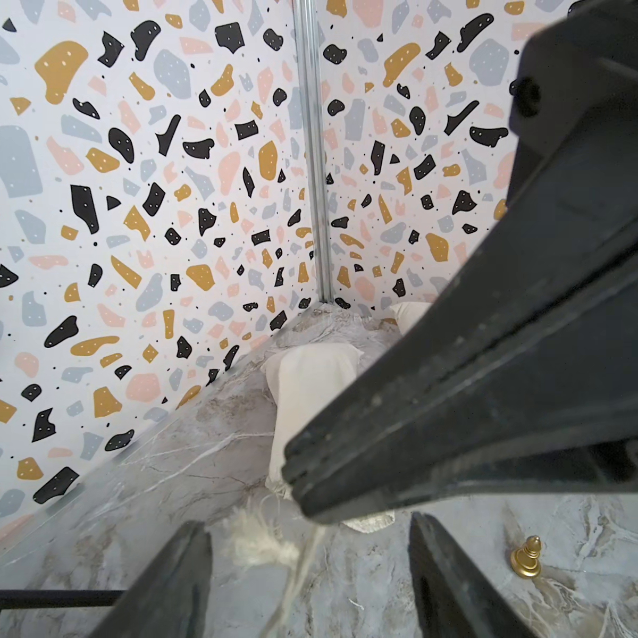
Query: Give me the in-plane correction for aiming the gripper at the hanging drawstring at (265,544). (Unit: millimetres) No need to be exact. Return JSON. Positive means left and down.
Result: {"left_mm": 56, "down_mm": 328}
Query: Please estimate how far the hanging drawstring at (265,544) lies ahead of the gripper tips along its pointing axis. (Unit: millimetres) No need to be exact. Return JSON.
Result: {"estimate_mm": 218}
